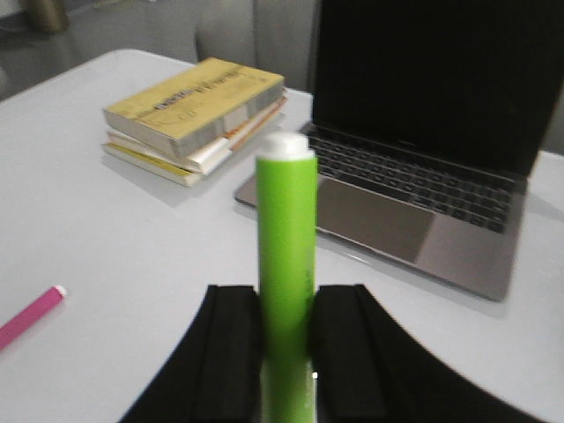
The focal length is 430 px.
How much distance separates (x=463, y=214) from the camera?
19.37 inches

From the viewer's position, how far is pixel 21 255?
1.520 feet

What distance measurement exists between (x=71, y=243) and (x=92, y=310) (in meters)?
0.102

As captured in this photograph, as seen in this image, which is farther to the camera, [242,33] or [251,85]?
[242,33]

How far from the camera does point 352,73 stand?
0.597 meters

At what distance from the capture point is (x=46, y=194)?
54.3 centimetres

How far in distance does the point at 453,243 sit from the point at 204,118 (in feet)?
1.065

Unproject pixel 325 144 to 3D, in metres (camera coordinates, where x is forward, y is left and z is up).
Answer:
(0.606, -0.065, 0.079)

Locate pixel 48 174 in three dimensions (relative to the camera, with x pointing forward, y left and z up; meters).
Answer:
(0.577, 0.305, 0.036)

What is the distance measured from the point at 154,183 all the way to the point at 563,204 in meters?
0.498

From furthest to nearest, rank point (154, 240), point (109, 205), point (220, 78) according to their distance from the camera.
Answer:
point (220, 78), point (109, 205), point (154, 240)

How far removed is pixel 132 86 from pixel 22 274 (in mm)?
436

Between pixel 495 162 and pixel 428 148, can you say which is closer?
pixel 495 162

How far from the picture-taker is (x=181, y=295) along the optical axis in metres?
0.419

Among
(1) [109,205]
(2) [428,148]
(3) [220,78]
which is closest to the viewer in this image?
(1) [109,205]

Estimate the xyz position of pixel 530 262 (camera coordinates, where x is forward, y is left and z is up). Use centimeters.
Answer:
(44.9, -25.8, -6.2)

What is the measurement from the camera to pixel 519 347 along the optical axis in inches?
14.71

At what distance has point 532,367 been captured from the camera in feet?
1.177

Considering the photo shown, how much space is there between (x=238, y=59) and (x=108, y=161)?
1.738 feet

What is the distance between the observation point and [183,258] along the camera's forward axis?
0.456 m

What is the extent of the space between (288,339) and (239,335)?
0.018m

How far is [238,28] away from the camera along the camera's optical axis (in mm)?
997

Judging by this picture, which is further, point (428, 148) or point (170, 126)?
point (428, 148)
